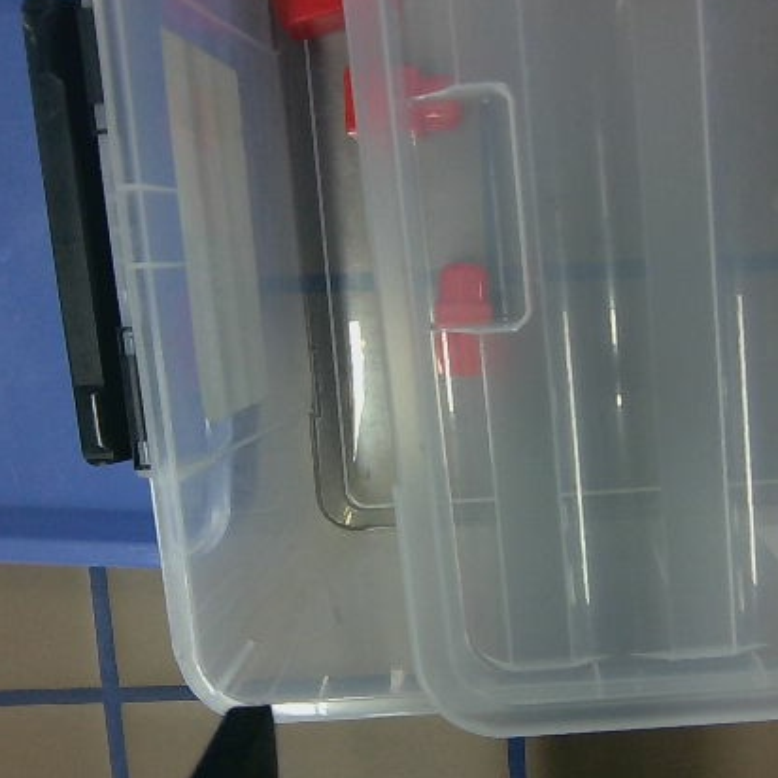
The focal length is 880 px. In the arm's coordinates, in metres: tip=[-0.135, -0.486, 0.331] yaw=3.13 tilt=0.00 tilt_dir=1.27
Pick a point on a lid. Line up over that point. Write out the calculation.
Lid: at (605, 488)
Spot straight below the gripper: (496, 437)
Offset right in the image ≈ 0.061 m
Offset up in the image ≈ -0.030 m
Image right, in the arm's axes = (cos(yaw), sin(yaw)) = (cos(3.13), sin(3.13)) = (-1.000, 0.012)
Image up, in the arm's axes = (-sin(yaw), cos(yaw)) = (-0.012, -1.000)
Move = offset right * image right + offset up * image up = 0.061 * (-1.000, 0.012) + (-0.030) * (-0.012, -1.000) = (-0.061, 0.031) m
Target = tip + move = (-0.135, -0.486) + (-0.061, 0.031) = (-0.196, -0.455) m
Length of the move = sqrt((-0.061)^2 + 0.031^2) = 0.068 m
Lined up to begin with (within 0.02 m)? 0.068 >= 0.02, so no
